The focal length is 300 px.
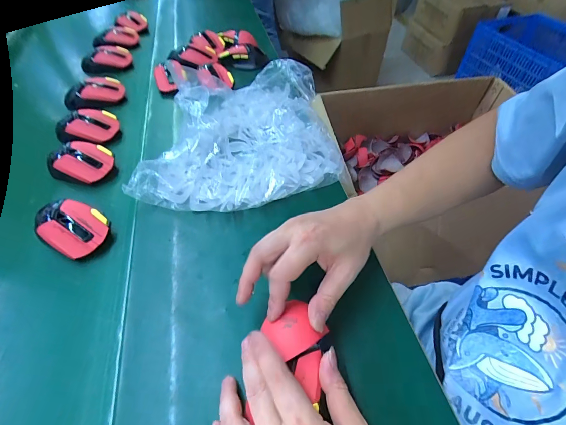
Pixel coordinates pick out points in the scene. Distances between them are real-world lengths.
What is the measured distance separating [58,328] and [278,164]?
0.33m

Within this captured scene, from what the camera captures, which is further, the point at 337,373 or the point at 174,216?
the point at 174,216

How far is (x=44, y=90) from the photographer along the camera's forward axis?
1.04 m

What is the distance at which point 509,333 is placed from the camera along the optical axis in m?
0.27

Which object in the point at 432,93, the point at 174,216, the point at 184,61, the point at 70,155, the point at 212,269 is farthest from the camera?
the point at 432,93

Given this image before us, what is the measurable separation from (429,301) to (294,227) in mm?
265

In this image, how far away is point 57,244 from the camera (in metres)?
0.37

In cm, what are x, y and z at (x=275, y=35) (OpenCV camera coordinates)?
(-4.1, -93.7, 158.1)

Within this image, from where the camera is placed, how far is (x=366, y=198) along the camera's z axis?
0.34 m

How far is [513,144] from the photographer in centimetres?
31.1

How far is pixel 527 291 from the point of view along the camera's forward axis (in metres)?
0.27

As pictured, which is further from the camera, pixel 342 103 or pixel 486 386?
pixel 342 103

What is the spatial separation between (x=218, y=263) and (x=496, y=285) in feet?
0.98

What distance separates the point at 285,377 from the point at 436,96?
0.82 m

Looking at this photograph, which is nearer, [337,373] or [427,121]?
[337,373]

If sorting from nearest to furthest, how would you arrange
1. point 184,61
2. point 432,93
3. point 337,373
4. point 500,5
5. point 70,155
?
point 337,373 < point 70,155 < point 184,61 < point 432,93 < point 500,5

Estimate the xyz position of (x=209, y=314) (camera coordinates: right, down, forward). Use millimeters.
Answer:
(-81, 111, 325)

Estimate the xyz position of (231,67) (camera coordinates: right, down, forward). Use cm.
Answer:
(-12.5, -35.3, 72.7)

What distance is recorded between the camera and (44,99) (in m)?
1.06

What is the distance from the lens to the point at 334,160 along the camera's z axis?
18.64 inches

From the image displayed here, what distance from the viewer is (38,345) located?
315mm

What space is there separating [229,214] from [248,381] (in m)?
0.22

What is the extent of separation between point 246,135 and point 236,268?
0.26 m
